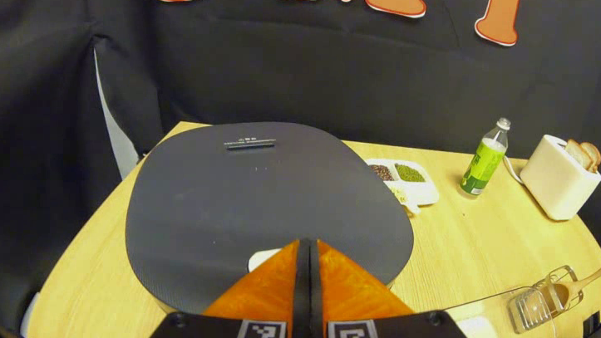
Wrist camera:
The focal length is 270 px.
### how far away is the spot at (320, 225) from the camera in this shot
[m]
Around 0.181m

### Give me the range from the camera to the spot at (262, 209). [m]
Around 0.190m

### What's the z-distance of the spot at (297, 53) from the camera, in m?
Around 0.605m

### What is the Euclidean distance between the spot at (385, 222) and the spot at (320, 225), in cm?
Around 4.8cm

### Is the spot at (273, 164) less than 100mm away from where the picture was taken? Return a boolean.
False

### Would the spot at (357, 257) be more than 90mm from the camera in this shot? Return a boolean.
True

